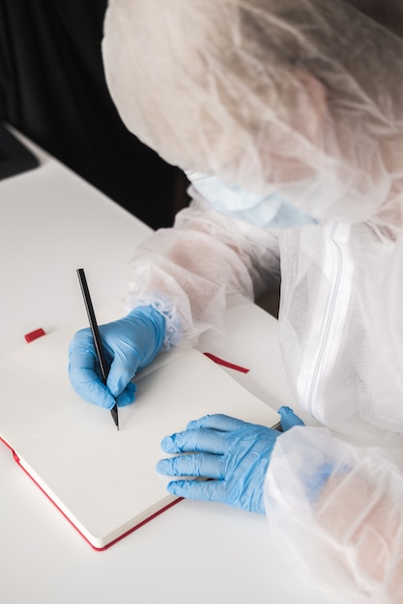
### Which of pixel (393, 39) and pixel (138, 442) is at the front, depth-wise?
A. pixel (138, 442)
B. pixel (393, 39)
B

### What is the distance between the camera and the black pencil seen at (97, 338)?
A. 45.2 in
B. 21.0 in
A

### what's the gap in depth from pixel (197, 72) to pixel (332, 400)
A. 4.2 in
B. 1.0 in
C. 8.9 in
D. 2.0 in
C

